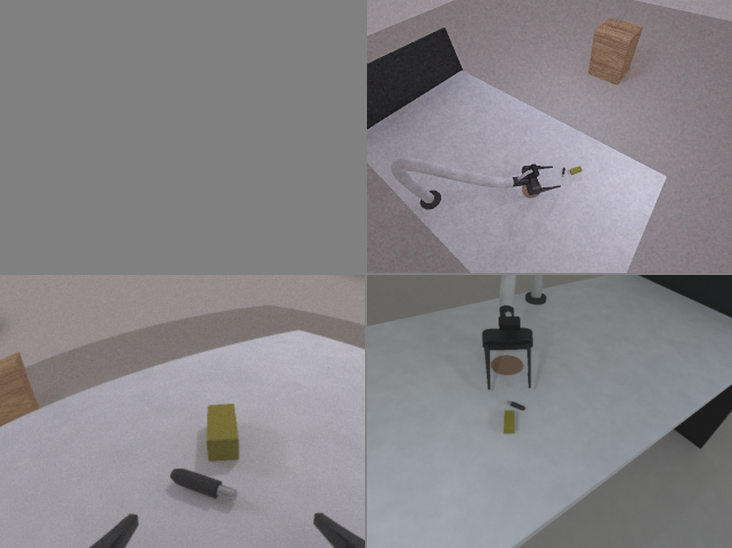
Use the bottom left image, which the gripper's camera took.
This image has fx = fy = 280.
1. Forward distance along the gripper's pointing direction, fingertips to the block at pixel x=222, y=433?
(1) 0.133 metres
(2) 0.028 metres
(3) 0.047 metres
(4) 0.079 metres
(4) 0.079 metres
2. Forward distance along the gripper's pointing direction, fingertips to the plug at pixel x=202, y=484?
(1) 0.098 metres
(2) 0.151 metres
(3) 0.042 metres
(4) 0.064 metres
(3) 0.042 metres
